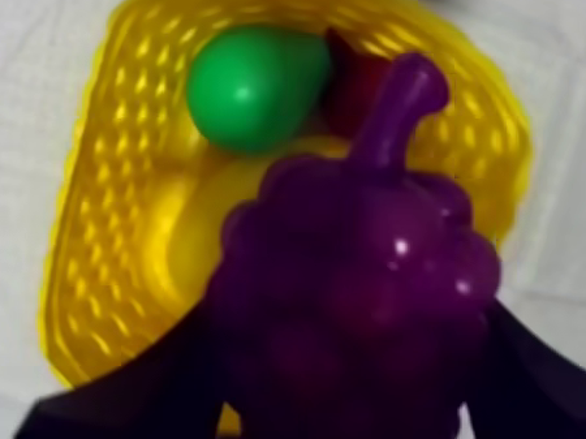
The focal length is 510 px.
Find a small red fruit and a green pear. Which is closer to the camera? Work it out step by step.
Small red fruit: at (353, 78), depth ≈ 24.7 cm
Green pear: at (254, 85), depth ≈ 21.7 cm
Compare the depths: 21.7 < 24.7
Closer to the camera: green pear
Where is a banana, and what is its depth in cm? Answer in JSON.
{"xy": [186, 236], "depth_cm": 26.2}
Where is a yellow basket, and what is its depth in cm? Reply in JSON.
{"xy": [108, 197], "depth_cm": 20.8}
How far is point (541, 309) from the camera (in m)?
0.344
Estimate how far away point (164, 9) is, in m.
0.177
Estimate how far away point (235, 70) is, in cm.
21.4
